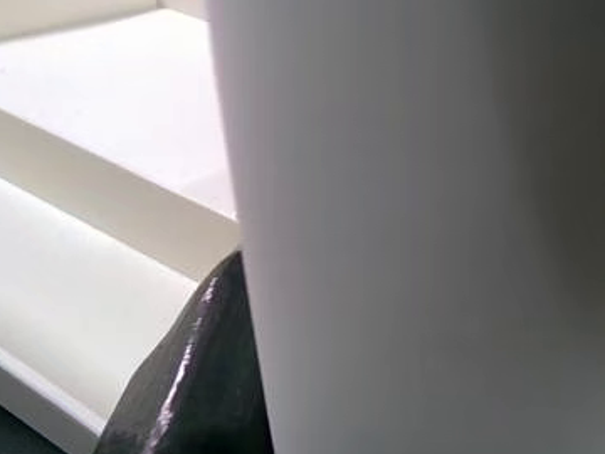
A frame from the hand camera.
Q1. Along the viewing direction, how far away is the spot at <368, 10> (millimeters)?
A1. About 48 millimeters from the camera.

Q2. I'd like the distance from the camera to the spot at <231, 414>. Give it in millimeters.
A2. It's roughly 62 millimeters from the lens.

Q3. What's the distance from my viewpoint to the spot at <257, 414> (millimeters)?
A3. 63 millimeters.

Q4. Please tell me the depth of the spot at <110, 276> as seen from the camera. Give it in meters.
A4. I'd estimate 0.140 meters.

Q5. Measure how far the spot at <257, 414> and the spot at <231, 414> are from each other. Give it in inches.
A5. 0.1 inches

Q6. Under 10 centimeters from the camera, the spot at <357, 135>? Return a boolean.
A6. true

